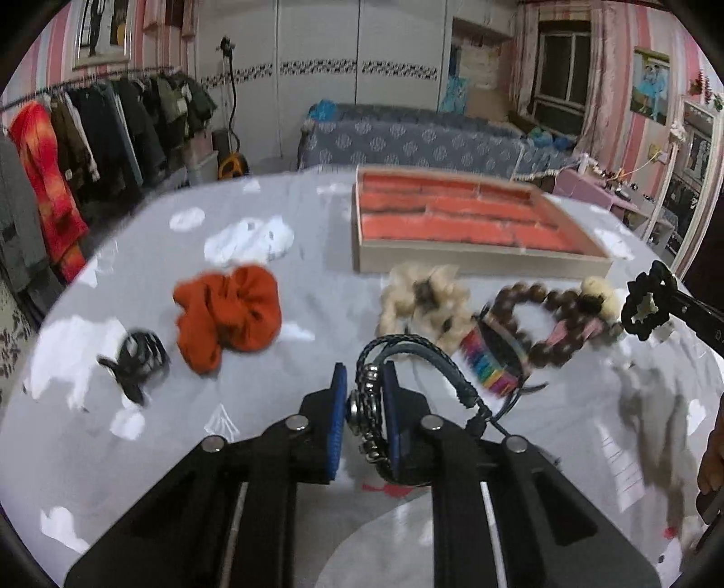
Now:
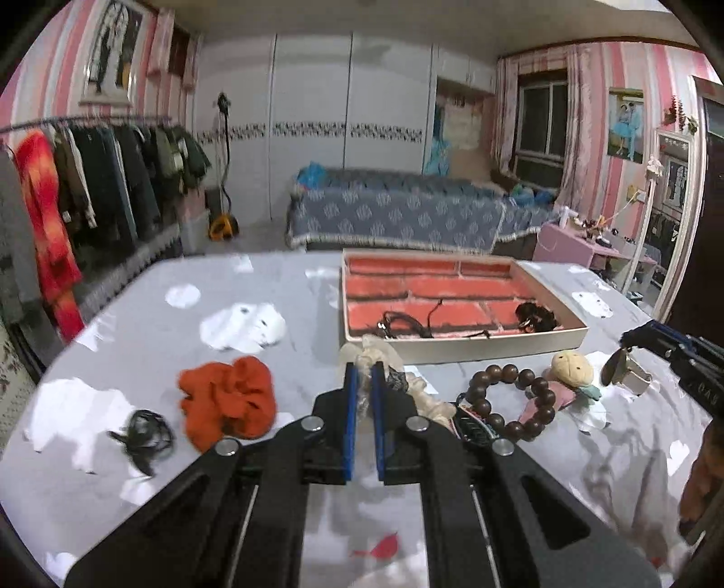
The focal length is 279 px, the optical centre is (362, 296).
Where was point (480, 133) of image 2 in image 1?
[498, 74]
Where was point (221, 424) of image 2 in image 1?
[218, 335]
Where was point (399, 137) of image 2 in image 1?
[413, 74]
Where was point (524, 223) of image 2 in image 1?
[542, 165]
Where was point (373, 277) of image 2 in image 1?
[389, 193]
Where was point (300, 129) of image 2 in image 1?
[309, 67]
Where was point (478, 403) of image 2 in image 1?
[505, 319]
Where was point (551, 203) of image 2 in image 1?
[571, 149]
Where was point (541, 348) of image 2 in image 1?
[565, 272]
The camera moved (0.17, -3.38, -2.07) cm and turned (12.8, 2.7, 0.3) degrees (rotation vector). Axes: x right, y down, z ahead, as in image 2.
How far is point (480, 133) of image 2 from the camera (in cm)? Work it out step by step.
Same point in image 1: (498, 74)
Lens distortion: too large to triangulate
Estimated depth: about 318.5 cm
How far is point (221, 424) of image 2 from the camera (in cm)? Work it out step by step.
Same point in image 1: (218, 335)
Lens distortion: too large to triangulate
Estimated depth: about 17.3 cm
